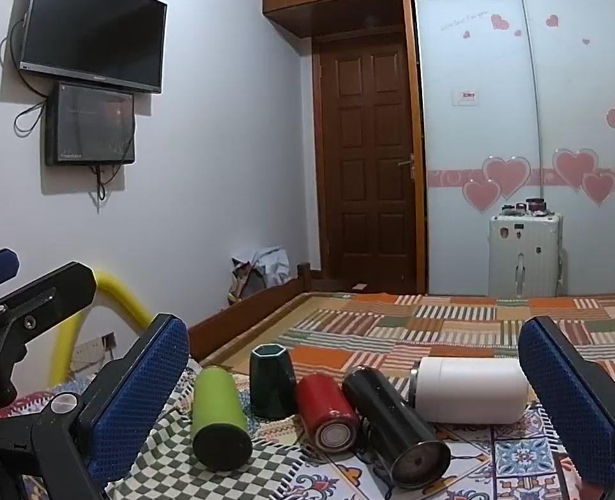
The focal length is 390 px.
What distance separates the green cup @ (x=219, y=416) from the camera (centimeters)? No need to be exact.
40
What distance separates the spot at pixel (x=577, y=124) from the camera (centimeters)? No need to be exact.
178
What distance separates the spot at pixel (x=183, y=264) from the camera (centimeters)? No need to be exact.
192
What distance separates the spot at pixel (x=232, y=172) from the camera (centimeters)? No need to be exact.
227
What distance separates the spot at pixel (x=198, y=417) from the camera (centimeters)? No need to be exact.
41
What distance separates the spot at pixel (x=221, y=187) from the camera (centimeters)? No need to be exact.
220
